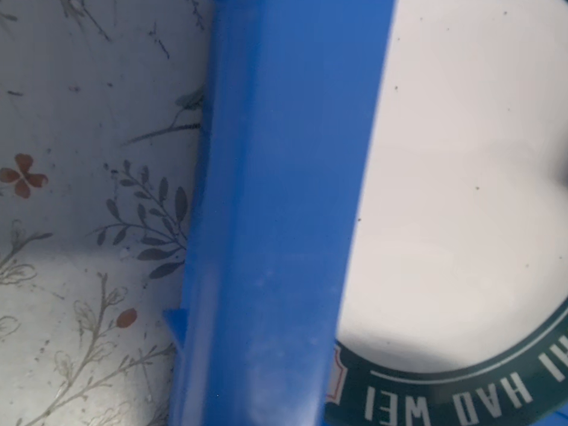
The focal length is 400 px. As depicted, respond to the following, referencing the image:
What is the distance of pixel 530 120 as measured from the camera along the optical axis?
17.0cm

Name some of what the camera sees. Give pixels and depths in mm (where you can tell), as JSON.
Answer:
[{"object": "green-lettered plate", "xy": [482, 139], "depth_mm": 165}, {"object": "plastic bin", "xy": [268, 202]}]

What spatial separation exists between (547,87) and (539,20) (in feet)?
0.076

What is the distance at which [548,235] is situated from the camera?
0.181m

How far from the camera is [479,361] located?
0.178 metres

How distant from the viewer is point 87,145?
12.8 cm

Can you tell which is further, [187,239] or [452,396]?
[452,396]

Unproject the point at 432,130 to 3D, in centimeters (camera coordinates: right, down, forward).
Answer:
(5.3, -2.7, 15.8)

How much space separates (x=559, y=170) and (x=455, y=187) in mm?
47

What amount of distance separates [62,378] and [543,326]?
19.7cm

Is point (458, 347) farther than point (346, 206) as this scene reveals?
Yes

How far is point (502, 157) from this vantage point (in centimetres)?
16.9

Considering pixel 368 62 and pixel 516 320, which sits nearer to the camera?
pixel 368 62

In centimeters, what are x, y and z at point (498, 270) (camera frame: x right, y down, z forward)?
(8.8, 2.3, 17.7)

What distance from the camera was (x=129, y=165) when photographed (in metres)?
0.135

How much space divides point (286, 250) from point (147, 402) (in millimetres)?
119

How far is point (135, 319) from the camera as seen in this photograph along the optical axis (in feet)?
0.467

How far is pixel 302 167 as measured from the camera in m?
0.062
